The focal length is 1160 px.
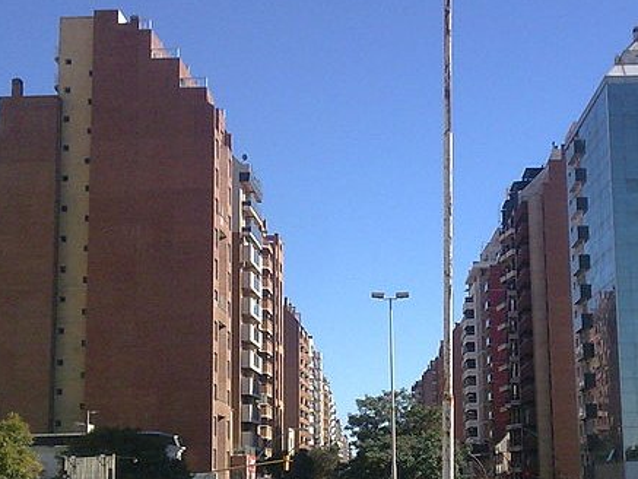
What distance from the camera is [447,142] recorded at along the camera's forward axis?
25.6 meters

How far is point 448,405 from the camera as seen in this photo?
964 inches

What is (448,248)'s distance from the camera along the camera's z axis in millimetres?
25025

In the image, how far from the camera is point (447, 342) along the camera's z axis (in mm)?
24998
